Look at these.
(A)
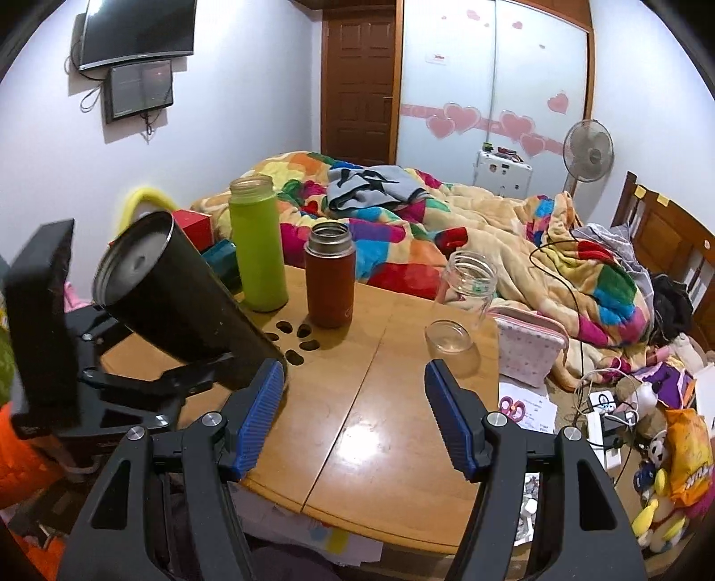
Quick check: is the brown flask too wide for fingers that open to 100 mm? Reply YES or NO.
NO

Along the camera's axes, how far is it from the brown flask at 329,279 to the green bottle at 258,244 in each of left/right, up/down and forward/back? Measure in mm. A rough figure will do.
88 mm left, then 45 mm up, then 5 mm forward

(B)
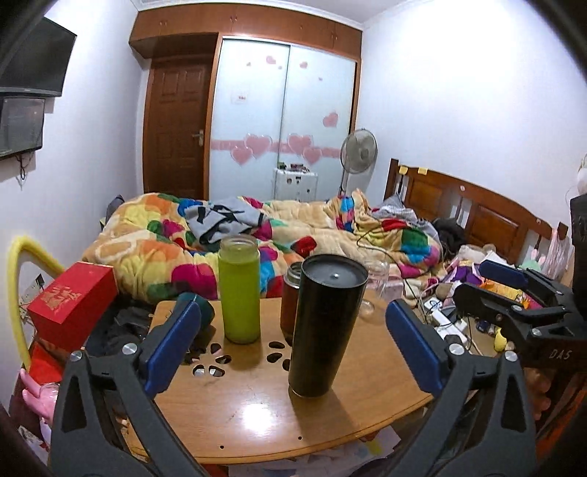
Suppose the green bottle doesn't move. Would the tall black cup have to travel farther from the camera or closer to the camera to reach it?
Farther

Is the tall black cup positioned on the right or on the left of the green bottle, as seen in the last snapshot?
Right

